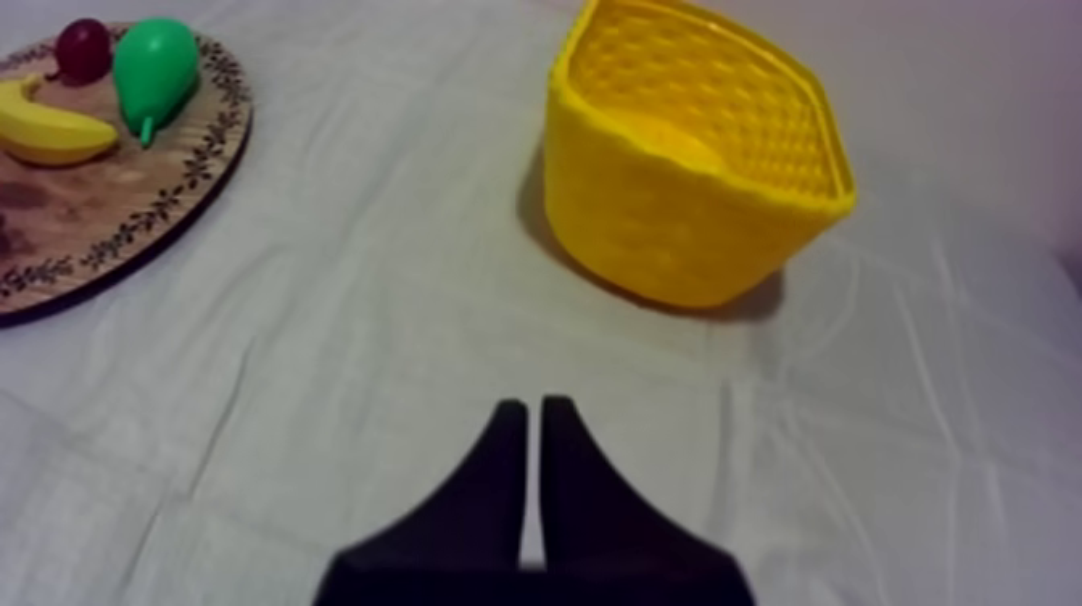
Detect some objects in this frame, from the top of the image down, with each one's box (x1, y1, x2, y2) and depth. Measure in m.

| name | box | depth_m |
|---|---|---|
| yellow plastic basket | [544, 0, 855, 308] | 0.466 |
| green toy pear | [114, 18, 198, 148] | 0.317 |
| dark red toy cherry | [55, 18, 111, 84] | 0.332 |
| round wooden tray | [0, 34, 253, 326] | 0.272 |

